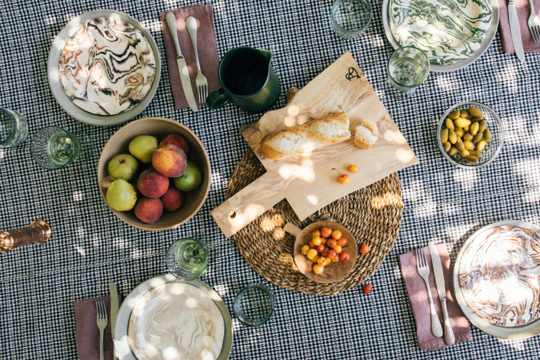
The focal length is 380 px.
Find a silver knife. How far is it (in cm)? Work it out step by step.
Location: (441, 291)
Edge pixels: (432, 241), (450, 344)
Span in pixels = sqrt((450 - 432)^2 + (344 - 241)^2) = 105 px
Physical span ≈ 23.0 cm
Depth = focal length * physical span / span in pixels = 380 * 23.0 / 105 = 83.2 cm
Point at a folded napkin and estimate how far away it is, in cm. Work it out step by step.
Location: (423, 300)
Edge pixels: (413, 251), (445, 346)
Span in pixels = sqrt((445 - 413)^2 + (346 - 251)^2) = 100 px
Physical span ≈ 22.2 cm
Depth = focal length * physical span / span in pixels = 380 * 22.2 / 100 = 84.4 cm
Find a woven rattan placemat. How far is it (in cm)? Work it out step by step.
Location: (347, 211)
Edge pixels: (234, 236), (399, 226)
Span in pixels = sqrt((399 - 234)^2 + (236 - 226)^2) = 165 px
Physical span ≈ 36.3 cm
Depth = focal length * physical span / span in pixels = 380 * 36.3 / 165 = 83.6 cm
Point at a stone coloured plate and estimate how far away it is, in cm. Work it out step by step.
Location: (60, 87)
Edge pixels: (83, 13), (108, 125)
Span in pixels = sqrt((108 - 83)^2 + (125 - 13)^2) = 115 px
Physical span ≈ 24.6 cm
Depth = focal length * physical span / span in pixels = 380 * 24.6 / 115 = 81.3 cm
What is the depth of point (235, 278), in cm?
86.0
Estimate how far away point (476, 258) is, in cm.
84.9
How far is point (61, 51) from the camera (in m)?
0.82
